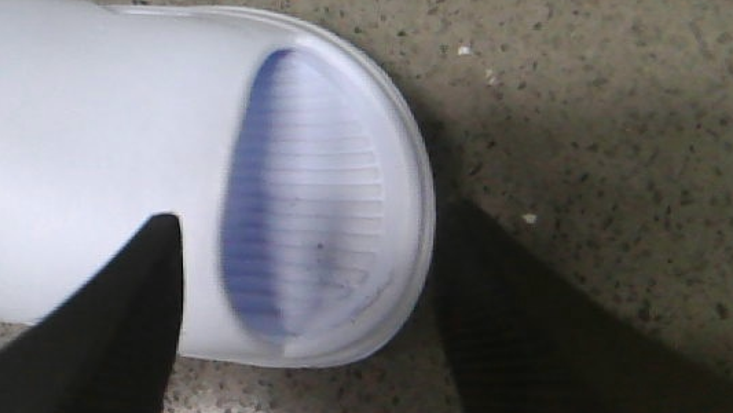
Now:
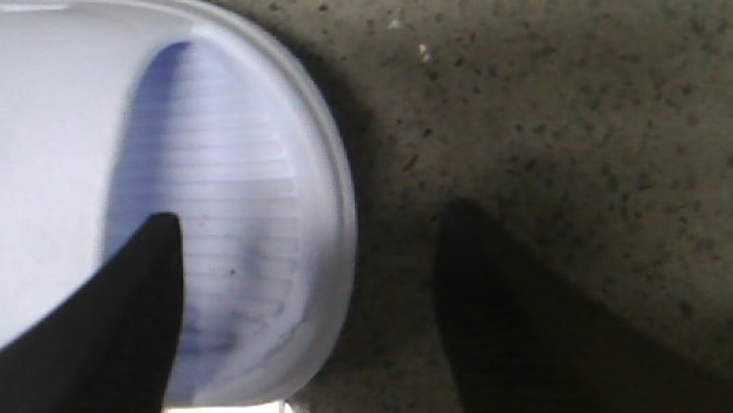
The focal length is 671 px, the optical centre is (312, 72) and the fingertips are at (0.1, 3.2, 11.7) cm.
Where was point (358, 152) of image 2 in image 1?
[432, 154]
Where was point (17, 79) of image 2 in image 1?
[152, 68]
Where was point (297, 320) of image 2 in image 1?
[379, 288]
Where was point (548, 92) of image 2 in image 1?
[601, 116]
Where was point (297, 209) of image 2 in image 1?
[382, 194]
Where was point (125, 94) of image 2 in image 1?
[245, 86]
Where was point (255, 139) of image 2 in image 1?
[346, 134]
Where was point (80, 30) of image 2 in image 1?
[203, 33]
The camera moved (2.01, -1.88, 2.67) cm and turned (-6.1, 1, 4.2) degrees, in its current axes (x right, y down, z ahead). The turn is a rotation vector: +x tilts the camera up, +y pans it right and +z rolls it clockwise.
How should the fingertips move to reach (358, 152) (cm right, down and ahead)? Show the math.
In image 1: (432, 154)
Lens distortion: small
Without the rotation = (432, 154) rotated by (6.1, -1, -4.2) degrees = (422, 74)
Parallax in y = 74 - 152 = -78 px
Pixels from centre = 74 - 72 = 2 px
Depth = (focal length · move down - pixels from centre · move ahead) / parallax = (671 · (-1.88) - 2 · 2.67) / (-78) = (-1261.48 - 5.34) / (-78) = -1266.82 / (-78) = 16.2 cm
Right of the camera = (x - centre x) · depth / focal length = (358 - 312) · 16.2 / 671 = 1.1 cm
Down from the camera = (y - centre y) · depth / focal length = (152 - 72) · 16.2 / 671 = 1.9 cm
From the fingertips = (right, down, depth) - fingertips = (1.1, 1.9, 16.2) - (0.1, 3.2, 11.7) = (1.0, -1.3, 4.5) cm
Between the fingers? no
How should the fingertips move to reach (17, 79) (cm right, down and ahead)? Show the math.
In image 1: (152, 68)
Lens distortion: small
Without the rotation = (152, 68) rotated by (6.1, -1, -4.2) degrees = (136, 8)
Parallax in x = 136 - 17 = 119 px
Pixels from centre = 136 - 312 = -176 px
Depth = (focal length · move right - pixels from centre · move ahead) / parallax = (671 · 2.01 - (-176) · 2.67) / 119 = (1348.71 - (-469.92)) / 119 = 1818.63 / 119 = 15.3 cm
Right of the camera = (x - centre x) · depth / focal length = (17 - 312) · 15.3 / 671 = -6.7 cm
Down from the camera = (y - centre y) · depth / focal length = (79 - 72) · 15.3 / 671 = 0.2 cm
From the fingertips = (right, down, depth) - fingertips = (-6.7, 0.2, 15.3) - (0.1, 3.2, 11.7) = (-6.8, -3.0, 3.6) cm
Between the fingers? no
